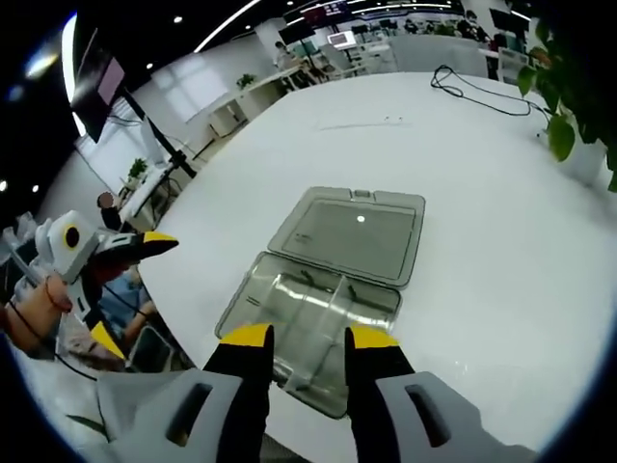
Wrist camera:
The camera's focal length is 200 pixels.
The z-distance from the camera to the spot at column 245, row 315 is 220 mm.
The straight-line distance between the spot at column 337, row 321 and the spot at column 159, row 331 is 923 mm.
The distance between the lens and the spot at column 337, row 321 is 196 mm.
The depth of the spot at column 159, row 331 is 673 mm.
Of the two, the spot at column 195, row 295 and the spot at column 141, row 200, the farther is the spot at column 141, row 200.
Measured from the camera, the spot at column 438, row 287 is 173 mm away.
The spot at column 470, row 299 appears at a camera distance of 149 mm.
